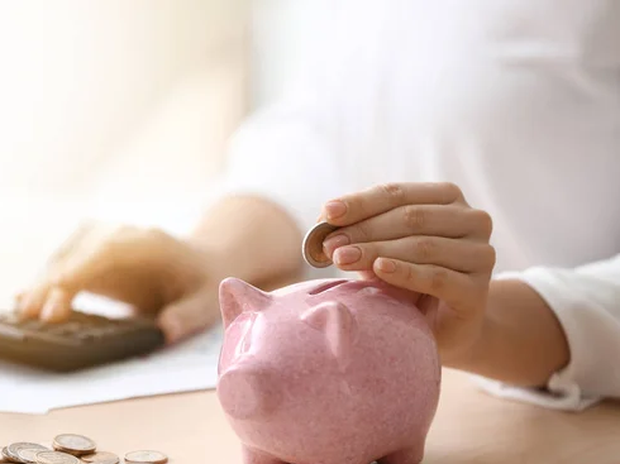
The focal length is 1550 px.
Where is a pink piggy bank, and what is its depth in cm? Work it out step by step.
Position in the image: (328, 377)
Endpoints: (224, 341), (434, 412)
Size in pixels = sqrt((434 - 224)^2 + (412 - 341)^2) = 222 px
True size: about 10.6 cm
Distance from the camera = focal length * true size / size in pixels = 1550 * 10.6 / 222 = 74.0 cm
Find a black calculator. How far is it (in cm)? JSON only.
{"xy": [46, 336], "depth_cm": 98.6}
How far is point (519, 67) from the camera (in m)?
1.169
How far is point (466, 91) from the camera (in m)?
1.185
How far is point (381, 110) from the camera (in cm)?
127.7
